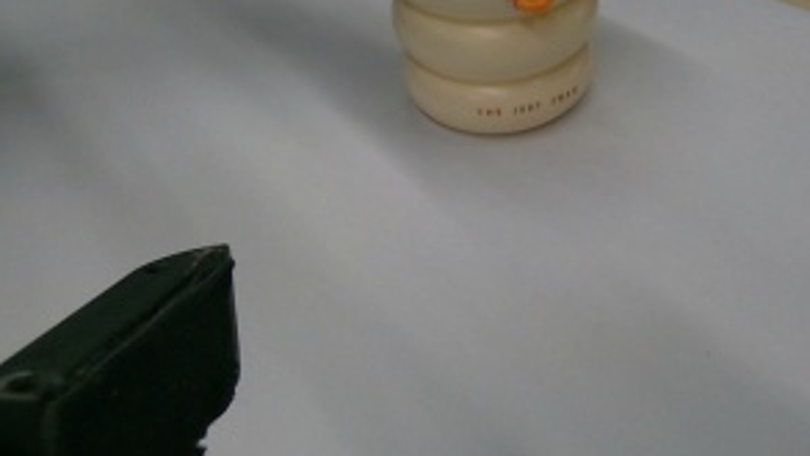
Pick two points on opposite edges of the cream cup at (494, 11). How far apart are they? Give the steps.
True size ~ 9.6 cm
Edges: (391, 11), (595, 11)
Size in the image = 595 - 391 = 204 px
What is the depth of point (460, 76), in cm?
28.2
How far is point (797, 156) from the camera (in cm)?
28.4
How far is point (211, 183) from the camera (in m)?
0.308
